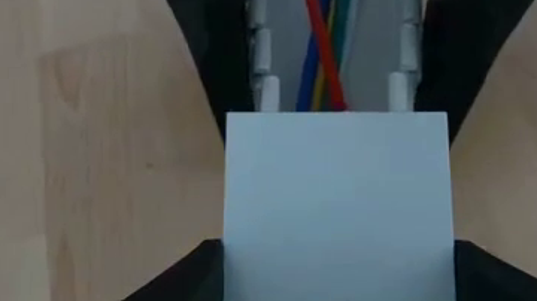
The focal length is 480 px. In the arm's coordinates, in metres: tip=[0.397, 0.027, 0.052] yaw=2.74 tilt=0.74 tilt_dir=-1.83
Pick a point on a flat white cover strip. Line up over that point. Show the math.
Flat white cover strip: pixel (339, 270)
Where the gripper would land: (332, 264)
Error right in the image ≈ 0.002 m
Error up in the image ≈ -0.002 m
Image right, in the arm's axes = (cos(yaw), sin(yaw)) = (cos(2.74), sin(2.74)) = (-0.920, 0.391)
Image up, in the arm's axes = (-sin(yaw), cos(yaw)) = (-0.391, -0.920)
Move = error right * image right + error up * image up = 0.002 * (-0.920, 0.391) + (-0.002) * (-0.391, -0.920) = (-0.001, 0.003) m
New position = tip + move = (0.397, 0.027) + (-0.001, 0.003) = (0.396, 0.030) m
Distance to move = sqrt((-0.001)^2 + 0.003^2) = 0.003 m
Already lined up (within 0.02 m)? 0.003 < 0.02, so yes
